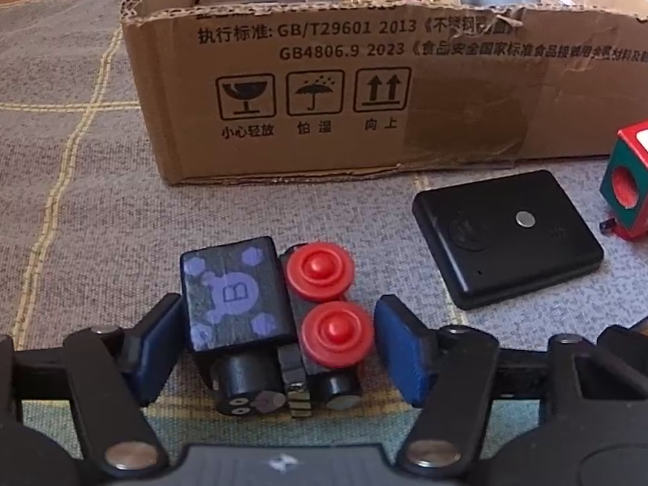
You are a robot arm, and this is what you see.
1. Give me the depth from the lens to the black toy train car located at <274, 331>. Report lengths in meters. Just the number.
0.127
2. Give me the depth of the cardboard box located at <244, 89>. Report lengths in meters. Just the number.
0.175
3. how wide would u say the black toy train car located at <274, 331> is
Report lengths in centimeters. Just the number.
4.7
